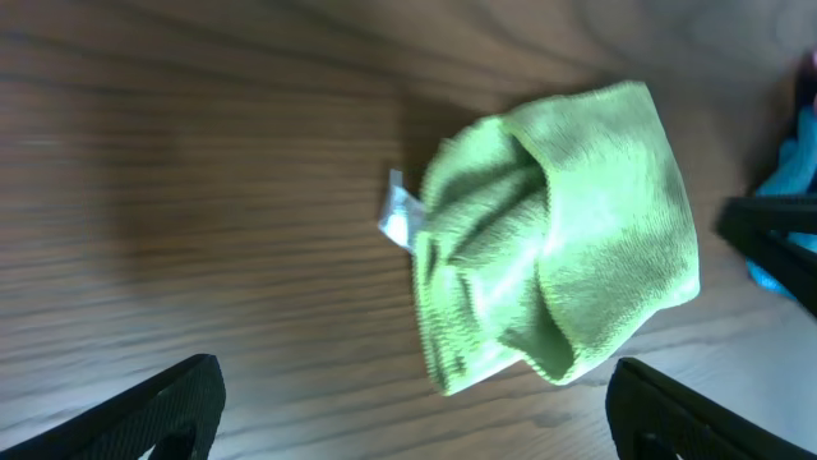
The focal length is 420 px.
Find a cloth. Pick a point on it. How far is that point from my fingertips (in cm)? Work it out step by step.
Where the fingertips would meet: at (407, 378), depth ≈ 9.5 cm
Cloth: at (557, 243), depth ≈ 19.6 cm
Forward = object depth - fingertip depth = 19.6 - 9.5 = 10.1 cm
Right of the fingertips ≈ 7.0 cm
Down from the fingertips ≈ -2.8 cm
Total distance = √(forward² + right² + down²) = √(10.1² + 7.0² + (-2.8)²) = 12.6 cm
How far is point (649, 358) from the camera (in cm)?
28.8
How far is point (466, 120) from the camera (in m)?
0.211
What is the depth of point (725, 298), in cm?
33.4
